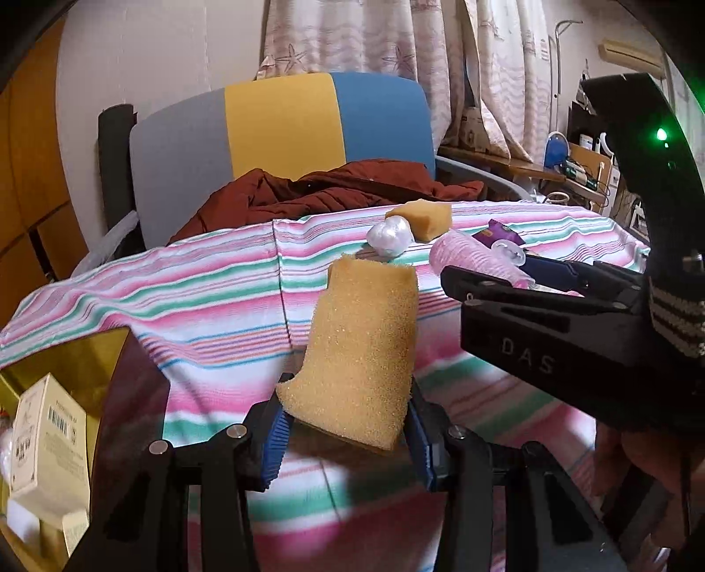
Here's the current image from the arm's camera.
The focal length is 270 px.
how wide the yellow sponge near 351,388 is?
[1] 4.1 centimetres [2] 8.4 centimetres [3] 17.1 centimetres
[1] 4.1 centimetres
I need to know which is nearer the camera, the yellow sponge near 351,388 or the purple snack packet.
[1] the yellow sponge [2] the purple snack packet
[1] the yellow sponge
